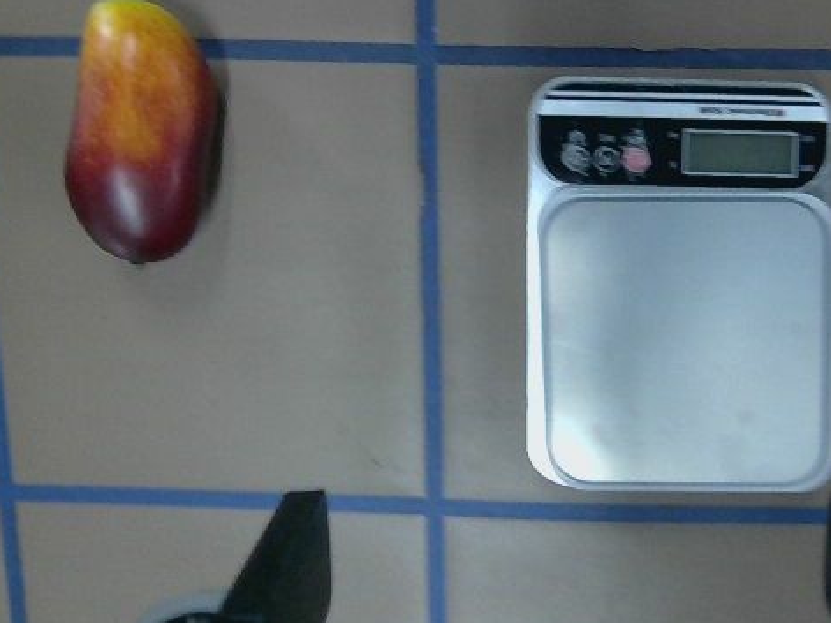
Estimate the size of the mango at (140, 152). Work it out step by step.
Actual span ≈ 12.5 cm
Opposite edges: (126, 260), (160, 7)
Apparent span = √((160 − 126)² + (260 − 7)²) = 255 px
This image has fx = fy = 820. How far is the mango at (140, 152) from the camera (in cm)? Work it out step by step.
Depth = focal length × actual span ÷ apparent span = 820 × 12.5 ÷ 255 = 40.2 cm
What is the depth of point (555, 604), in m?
0.47
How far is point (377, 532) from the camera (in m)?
0.46
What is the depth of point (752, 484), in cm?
41.4
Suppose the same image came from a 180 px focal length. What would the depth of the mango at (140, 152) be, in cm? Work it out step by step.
Depth = focal length × actual span ÷ apparent span = 180 × 12.5 ÷ 255 = 8.8 cm
